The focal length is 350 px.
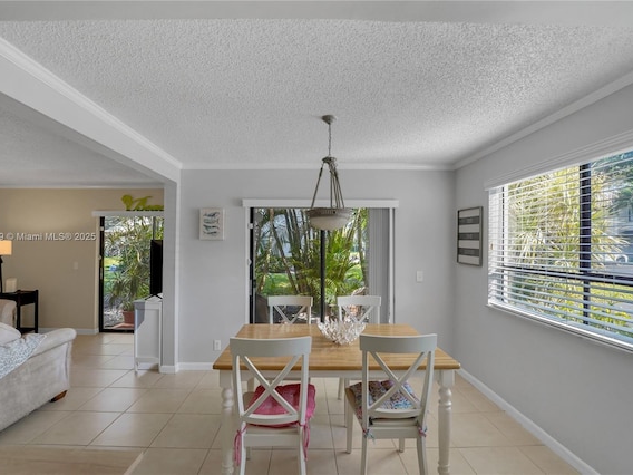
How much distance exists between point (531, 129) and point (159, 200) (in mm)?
4907

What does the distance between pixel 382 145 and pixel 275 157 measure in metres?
1.16

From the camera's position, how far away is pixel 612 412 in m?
2.03

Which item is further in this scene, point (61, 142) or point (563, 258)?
point (61, 142)

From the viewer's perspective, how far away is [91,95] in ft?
7.04

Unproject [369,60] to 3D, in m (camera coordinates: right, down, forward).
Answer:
(0.27, -0.90, 1.77)

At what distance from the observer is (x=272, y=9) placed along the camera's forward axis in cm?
103

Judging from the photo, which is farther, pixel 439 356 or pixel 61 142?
pixel 61 142

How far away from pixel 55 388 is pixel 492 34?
407 centimetres

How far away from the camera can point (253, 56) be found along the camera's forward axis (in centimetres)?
172

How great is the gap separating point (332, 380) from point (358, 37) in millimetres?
3193

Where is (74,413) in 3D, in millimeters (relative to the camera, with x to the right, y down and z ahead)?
(-2064, 1494, 2901)

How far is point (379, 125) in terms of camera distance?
2735 millimetres

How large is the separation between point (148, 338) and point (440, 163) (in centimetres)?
389

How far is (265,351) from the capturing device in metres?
1.76

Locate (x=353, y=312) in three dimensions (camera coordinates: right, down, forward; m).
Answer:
(0.43, 0.87, 4.03)

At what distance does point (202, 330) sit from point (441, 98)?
337cm

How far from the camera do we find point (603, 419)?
6.87 feet

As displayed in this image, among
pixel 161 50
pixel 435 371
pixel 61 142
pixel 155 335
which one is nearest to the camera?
pixel 161 50

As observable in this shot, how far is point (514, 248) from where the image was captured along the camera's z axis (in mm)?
3088

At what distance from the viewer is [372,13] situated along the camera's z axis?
1.07m

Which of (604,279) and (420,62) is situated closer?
(420,62)

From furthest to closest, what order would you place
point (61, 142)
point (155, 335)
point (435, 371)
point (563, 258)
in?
point (155, 335) > point (61, 142) > point (563, 258) > point (435, 371)
